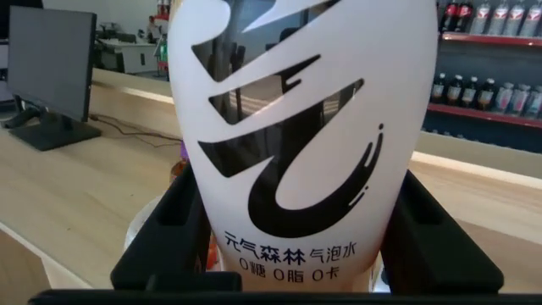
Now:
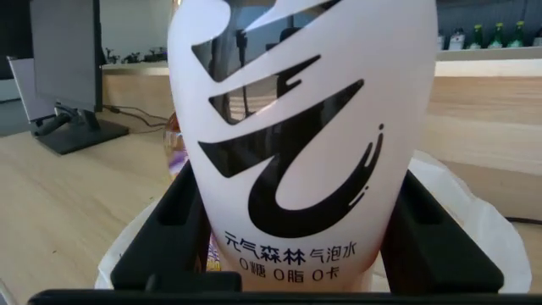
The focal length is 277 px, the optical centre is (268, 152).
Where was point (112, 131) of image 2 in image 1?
[84, 132]
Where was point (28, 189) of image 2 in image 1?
[23, 182]
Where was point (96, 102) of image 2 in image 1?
[83, 114]
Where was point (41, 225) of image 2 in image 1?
[49, 213]
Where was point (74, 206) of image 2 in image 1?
[72, 200]
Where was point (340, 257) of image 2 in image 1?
on the gripper
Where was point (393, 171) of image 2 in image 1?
on the gripper
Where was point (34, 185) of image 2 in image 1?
[28, 179]
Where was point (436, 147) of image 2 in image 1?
hidden
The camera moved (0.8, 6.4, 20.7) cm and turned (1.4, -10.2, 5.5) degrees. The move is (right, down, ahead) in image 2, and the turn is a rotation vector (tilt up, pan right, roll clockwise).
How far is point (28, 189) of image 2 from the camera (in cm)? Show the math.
In image 1: (23, 182)
Lens distortion: small
With the camera's turn undone = (23, 182) rotated by (-1.4, 10.2, -5.5) degrees = (103, 203)
Disparity in x = 103 − 28 = 75 px
Pixels from centre = 103 − 268 = -165 px
Depth = (focal length × move right − pixels from centre × move ahead) ÷ disparity = (277 × 0.8 − (-165) × 20.7) ÷ 75 = (221.6 − (-3415.5)) ÷ 75 = 3637.1 ÷ 75 = 48.5 cm
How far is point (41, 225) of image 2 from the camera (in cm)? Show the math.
In image 1: (49, 213)
Lens distortion: small
With the camera's turn undone = (49, 213) rotated by (-1.4, 10.2, -5.5) degrees = (125, 229)
Disparity in x = 125 − 41 = 84 px
Pixels from centre = 125 − 268 = -143 px
Depth = (focal length × move right − pixels from centre × move ahead) ÷ disparity = (277 × 0.8 − (-143) × 20.7) ÷ 84 = (221.6 − (-2960.1)) ÷ 84 = 3181.7 ÷ 84 = 37.9 cm
